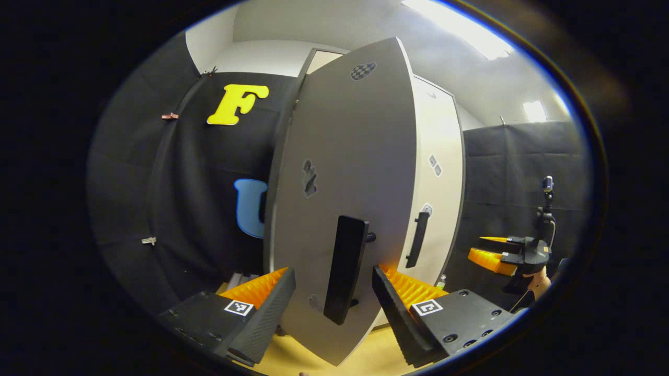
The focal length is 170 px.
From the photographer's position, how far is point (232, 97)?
25.44 inches

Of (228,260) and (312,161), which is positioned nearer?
(312,161)

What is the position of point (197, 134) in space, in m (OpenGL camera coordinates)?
(-0.706, 0.332, -0.598)

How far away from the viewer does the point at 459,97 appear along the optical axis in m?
1.526

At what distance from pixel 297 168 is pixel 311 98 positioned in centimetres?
16.5

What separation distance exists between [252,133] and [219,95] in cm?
37.2

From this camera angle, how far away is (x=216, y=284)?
65.5 centimetres

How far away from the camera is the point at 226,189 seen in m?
0.694

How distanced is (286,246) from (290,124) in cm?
28.3

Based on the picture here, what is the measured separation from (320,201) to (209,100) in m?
0.969

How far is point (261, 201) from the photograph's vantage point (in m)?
0.773

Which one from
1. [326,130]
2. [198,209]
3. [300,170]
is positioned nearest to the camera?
[326,130]

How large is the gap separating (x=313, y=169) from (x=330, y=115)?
0.100 meters

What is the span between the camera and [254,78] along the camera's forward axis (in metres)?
0.672

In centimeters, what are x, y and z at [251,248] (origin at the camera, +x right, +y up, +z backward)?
(-43.7, -33.9, -75.8)

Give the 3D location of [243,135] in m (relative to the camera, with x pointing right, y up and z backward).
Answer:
(-0.450, 0.318, -0.705)

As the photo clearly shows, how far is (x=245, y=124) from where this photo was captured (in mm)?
702

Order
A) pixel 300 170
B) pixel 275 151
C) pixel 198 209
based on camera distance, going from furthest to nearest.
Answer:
pixel 198 209
pixel 275 151
pixel 300 170

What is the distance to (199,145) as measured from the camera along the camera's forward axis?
61.3 cm

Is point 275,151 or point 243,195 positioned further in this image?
point 243,195

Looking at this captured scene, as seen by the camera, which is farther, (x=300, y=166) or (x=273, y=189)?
(x=273, y=189)

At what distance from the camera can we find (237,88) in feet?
2.121

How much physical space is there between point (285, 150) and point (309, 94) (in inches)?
5.74
